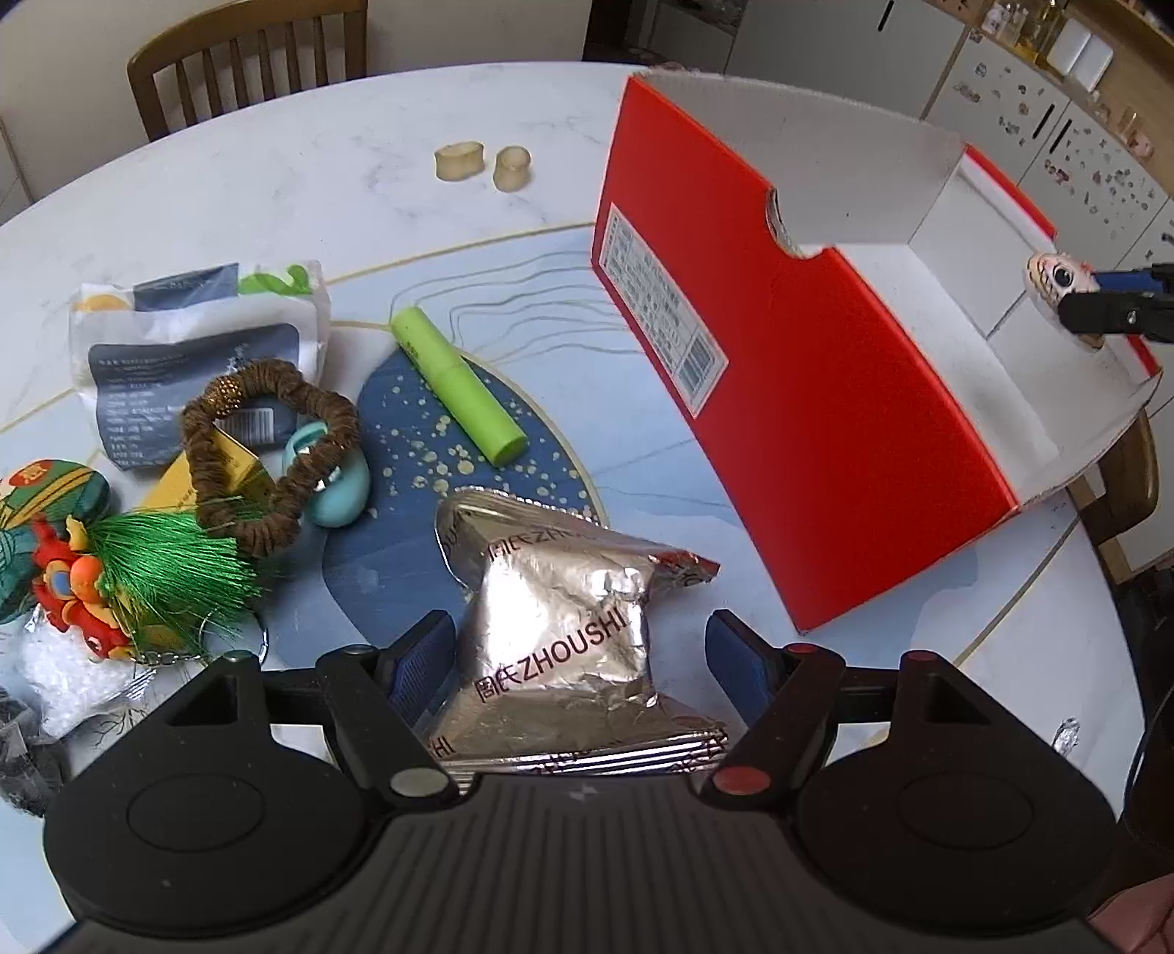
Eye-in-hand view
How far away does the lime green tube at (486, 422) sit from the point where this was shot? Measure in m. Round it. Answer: approx. 0.20 m
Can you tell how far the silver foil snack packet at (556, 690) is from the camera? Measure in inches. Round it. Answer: approx. 5 in
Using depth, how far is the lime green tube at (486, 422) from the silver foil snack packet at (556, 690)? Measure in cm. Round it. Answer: approx. 11 cm
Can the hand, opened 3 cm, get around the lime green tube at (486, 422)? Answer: yep
